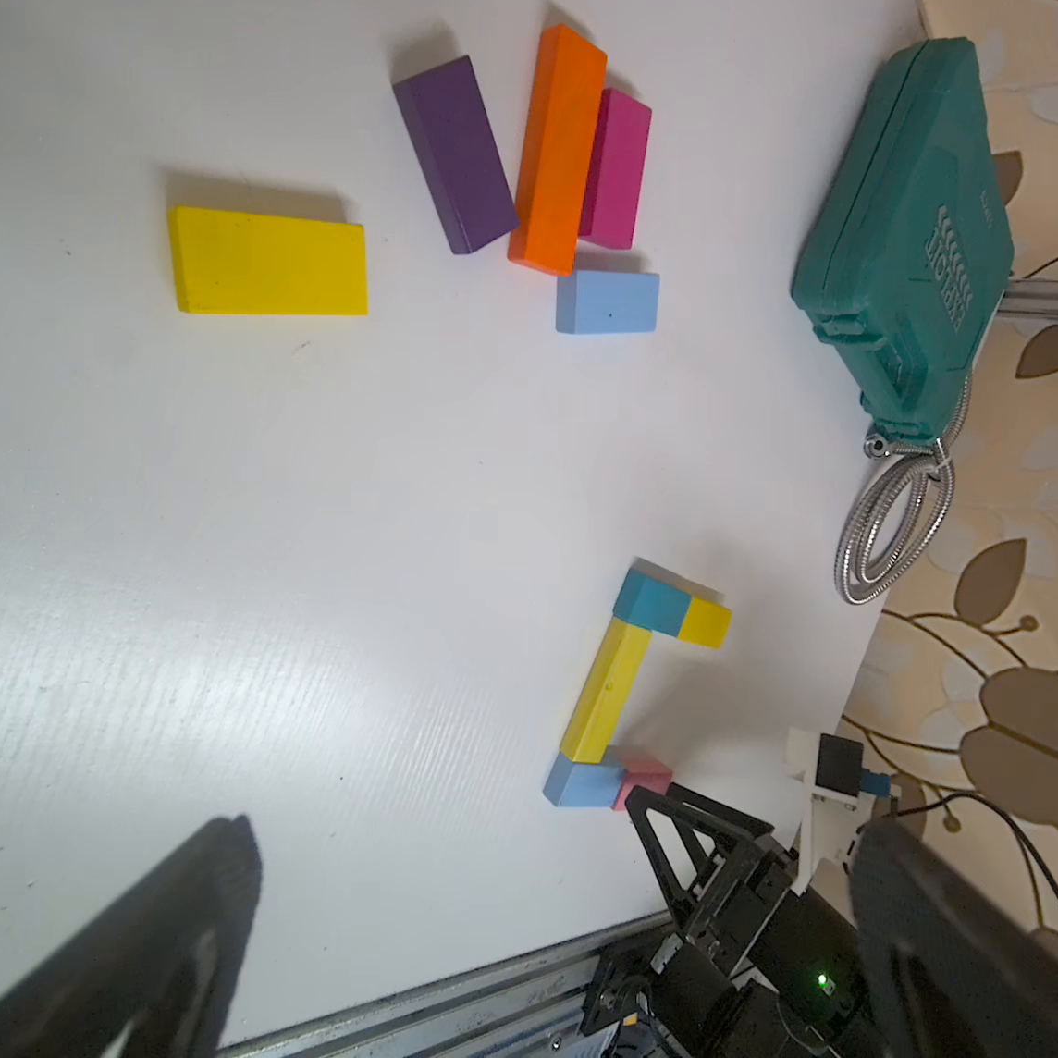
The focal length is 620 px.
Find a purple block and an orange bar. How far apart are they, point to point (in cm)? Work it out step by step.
Purple block: at (437, 96), depth ≈ 23.0 cm
Orange bar: at (572, 66), depth ≈ 26.1 cm
Gap across the image ≈ 6.0 cm
Depth gap = 26.1 − 23.0 = 3.1 cm
Distance = √(gap across the image² + depth gap²) = √(6.0² + 3.1²) = 6.8 cm
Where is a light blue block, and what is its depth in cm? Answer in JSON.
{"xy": [603, 301], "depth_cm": 30.4}
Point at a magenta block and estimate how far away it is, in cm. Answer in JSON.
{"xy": [622, 130], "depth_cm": 28.5}
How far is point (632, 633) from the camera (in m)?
0.393
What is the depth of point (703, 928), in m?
0.367
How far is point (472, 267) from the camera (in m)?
0.269
